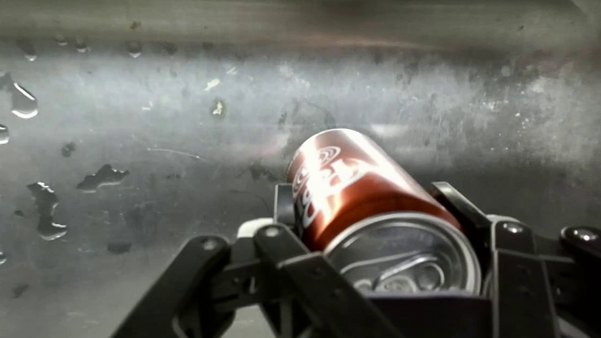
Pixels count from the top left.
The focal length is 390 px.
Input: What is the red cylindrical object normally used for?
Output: Holding a drink
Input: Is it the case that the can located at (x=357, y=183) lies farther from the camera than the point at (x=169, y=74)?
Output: No.
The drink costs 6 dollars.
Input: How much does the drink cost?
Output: The drink costs 6 dollars.
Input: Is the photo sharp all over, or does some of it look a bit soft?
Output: Some of it looks soft
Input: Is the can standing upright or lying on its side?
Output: The can is lying on its side.
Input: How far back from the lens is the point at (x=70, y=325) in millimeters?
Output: 228mm.
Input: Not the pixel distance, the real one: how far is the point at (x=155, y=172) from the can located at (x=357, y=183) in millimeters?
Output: 124mm.
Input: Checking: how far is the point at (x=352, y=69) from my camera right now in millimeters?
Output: 211mm.
